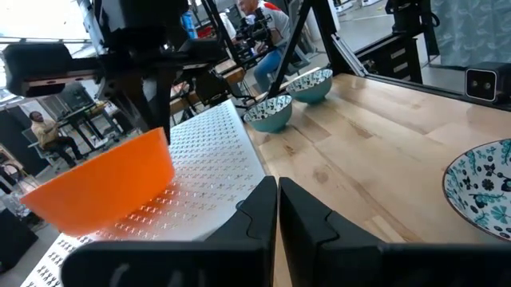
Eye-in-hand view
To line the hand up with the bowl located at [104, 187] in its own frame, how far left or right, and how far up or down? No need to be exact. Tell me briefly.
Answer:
You'd move 11 centimeters left and 3 centimeters down.
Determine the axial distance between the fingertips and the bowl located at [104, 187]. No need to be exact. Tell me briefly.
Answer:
About 6 centimeters along the axis.
